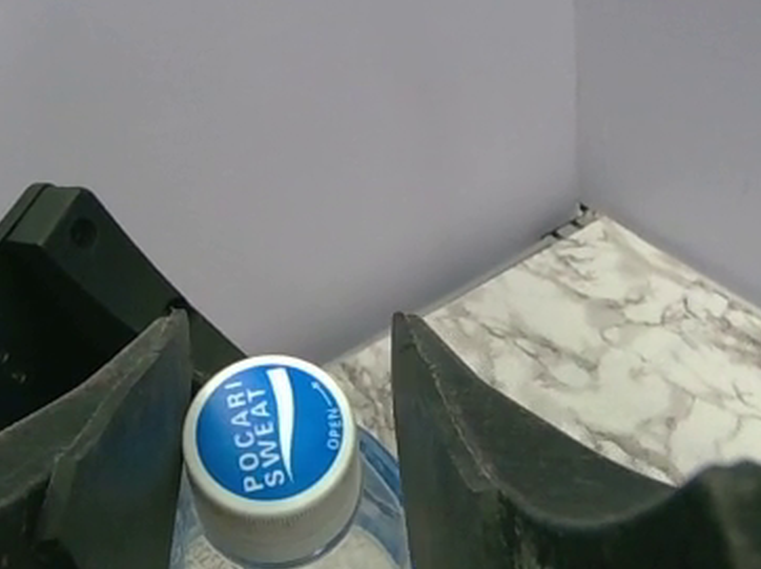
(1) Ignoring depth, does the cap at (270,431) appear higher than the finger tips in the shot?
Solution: No.
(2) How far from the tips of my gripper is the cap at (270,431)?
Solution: 20 mm.
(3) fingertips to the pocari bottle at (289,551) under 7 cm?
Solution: yes
